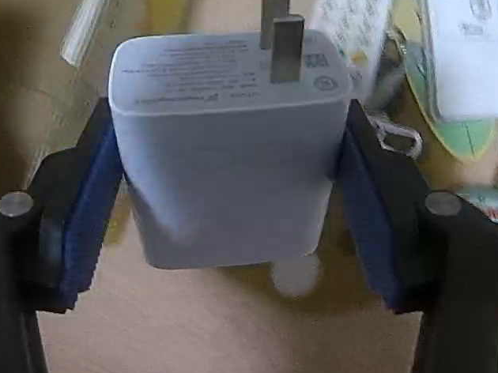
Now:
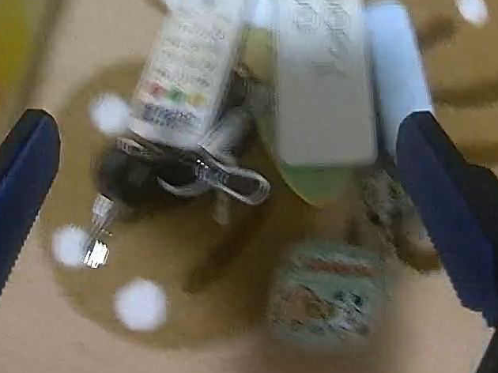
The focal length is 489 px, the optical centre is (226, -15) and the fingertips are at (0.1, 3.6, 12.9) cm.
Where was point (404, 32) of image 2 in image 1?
out of view
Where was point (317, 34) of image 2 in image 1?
out of view
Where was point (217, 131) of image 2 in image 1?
[376, 89]
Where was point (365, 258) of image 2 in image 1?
out of view
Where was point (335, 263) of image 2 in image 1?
[491, 210]
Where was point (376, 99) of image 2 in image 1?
out of view
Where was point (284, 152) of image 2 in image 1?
[440, 107]
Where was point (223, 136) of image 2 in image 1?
[379, 95]
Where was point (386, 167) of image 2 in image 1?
out of view
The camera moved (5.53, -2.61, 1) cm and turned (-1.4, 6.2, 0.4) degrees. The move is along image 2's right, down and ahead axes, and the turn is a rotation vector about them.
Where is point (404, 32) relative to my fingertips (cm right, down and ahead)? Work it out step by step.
Same point in image 1: out of view, so can't triangulate
Depth by eye: about 24.5 cm
Right of the camera: about 9.4 cm
Down from the camera: about 2.5 cm
From the fingertips = (right, down, depth) - fingertips = (9.4, 2.5, 24.5) - (0.1, 3.6, 12.9) = (9.3, -1.1, 11.6) cm
Between the fingers? no
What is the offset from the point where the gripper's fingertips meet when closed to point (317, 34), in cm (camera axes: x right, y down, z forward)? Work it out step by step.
Same point in image 1: out of view, so can't triangulate
Depth by eye: about 24.9 cm
Right of the camera = (x - centre x) * depth / focal length = (317 - 226) * 24.9 / 489 = 4.6 cm
Down from the camera = (y - centre y) * depth / focal length = (34 - (-15)) * 24.9 / 489 = 2.5 cm
From the fingertips = (right, down, depth) - fingertips = (4.6, 2.5, 24.9) - (0.1, 3.6, 12.9) = (4.5, -1.1, 12.0) cm
Between the fingers? no
